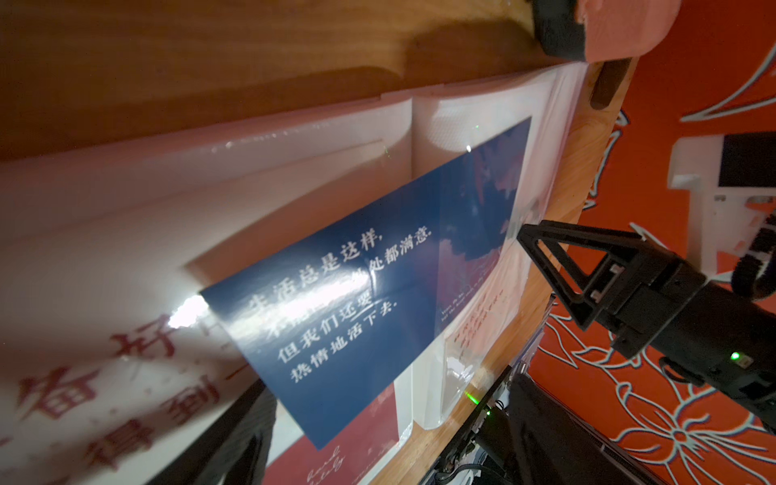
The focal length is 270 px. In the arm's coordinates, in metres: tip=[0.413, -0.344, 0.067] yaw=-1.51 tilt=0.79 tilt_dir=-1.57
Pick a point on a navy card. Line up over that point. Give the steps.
Navy card: at (356, 293)
Spot straight below the gripper: (350, 346)
Offset right in the picture ≈ 0.005 m
Offset up in the picture ≈ 0.023 m
Picture right, in the arm's axes = (cos(yaw), sin(yaw)) = (cos(-1.51), sin(-1.51)) = (0.061, -0.998)
Picture up, in the arm's axes = (-sin(yaw), cos(yaw)) = (0.998, 0.061)
Move = offset right × picture right + offset up × picture up = 0.005 × (0.061, -0.998) + 0.023 × (0.998, 0.061) = (0.023, -0.004) m
Target = tip + move = (0.413, -0.344) + (0.023, -0.004) = (0.436, -0.348) m
Distance to move = √(0.023² + (-0.004)²) = 0.023 m
Lined up before moving (within 0.02 m)? 0.023 ≥ 0.02, so no
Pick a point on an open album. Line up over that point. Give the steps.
Open album: at (125, 210)
Spot straight below the gripper: (350, 346)
Offset right in the picture ≈ -0.044 m
Offset up in the picture ≈ 0.067 m
Picture right, in the arm's axes = (cos(yaw), sin(yaw)) = (cos(-1.51), sin(-1.51)) = (0.061, -0.998)
Picture up, in the arm's axes = (-sin(yaw), cos(yaw)) = (0.998, 0.061)
Move = offset right × picture right + offset up × picture up = -0.044 × (0.061, -0.998) + 0.067 × (0.998, 0.061) = (0.064, 0.048) m
Target = tip + move = (0.413, -0.344) + (0.064, 0.048) = (0.477, -0.296) m
Distance to move = √(0.064² + 0.048²) = 0.080 m
Lined up before moving (within 0.02 m)? 0.080 ≥ 0.02, so no
